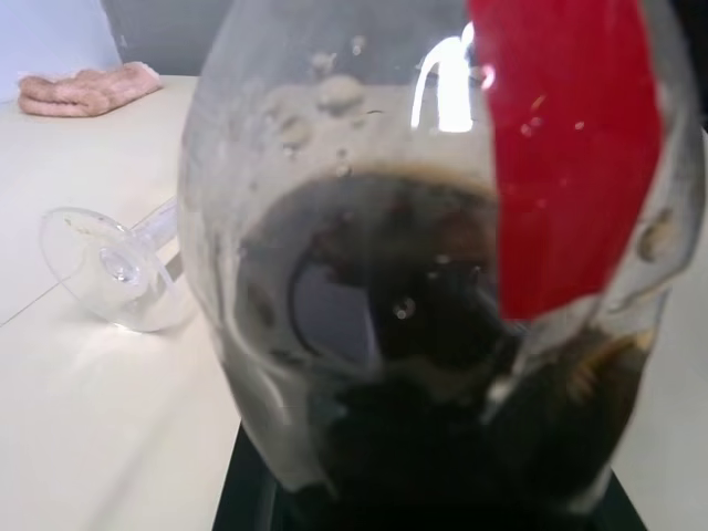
sensor-to-point at (449, 205) distance (inches) ... 7.4
the point at (139, 38) distance from viewpoint (inches) ... 28.4
the point at (391, 162) distance from lens (inches) ... 8.1
